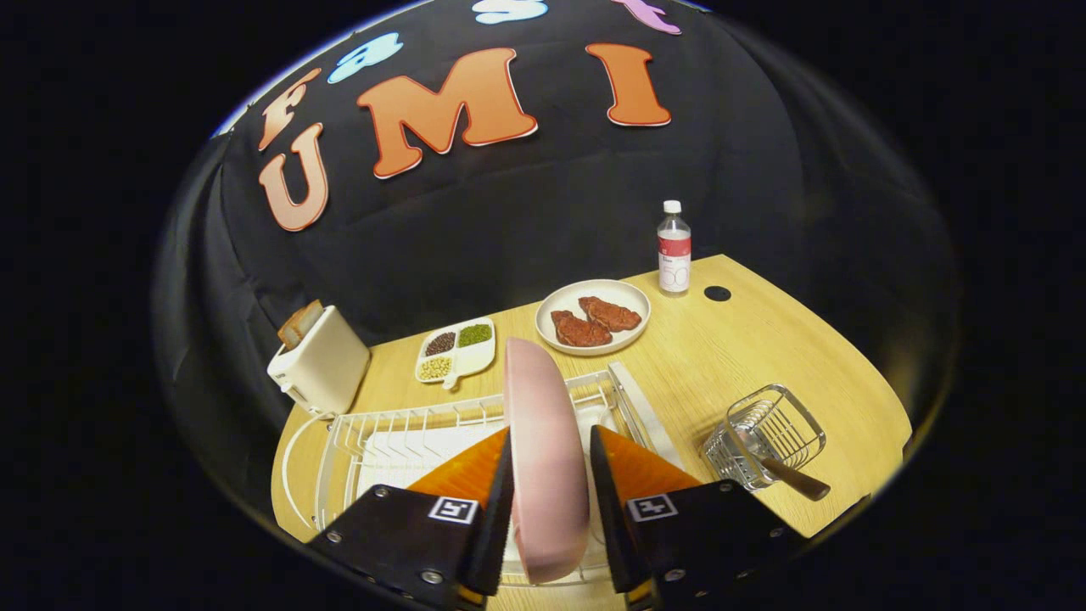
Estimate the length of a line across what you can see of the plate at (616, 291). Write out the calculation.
Physical size ≈ 18.8 cm
Opposite edges: (535, 317), (648, 317)
Size in pixels = 648 - 535 = 113 px
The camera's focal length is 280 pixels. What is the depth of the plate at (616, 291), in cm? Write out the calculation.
Depth = focal length * physical size / size in pixels = 280 * 18.8 / 113 = 46.6 cm
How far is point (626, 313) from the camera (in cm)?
43.2
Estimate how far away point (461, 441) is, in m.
0.298
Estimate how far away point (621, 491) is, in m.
0.079
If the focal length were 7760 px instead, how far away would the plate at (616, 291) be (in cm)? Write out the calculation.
Depth = focal length * physical size / size in pixels = 7760 * 18.8 / 113 = 1291.0 cm
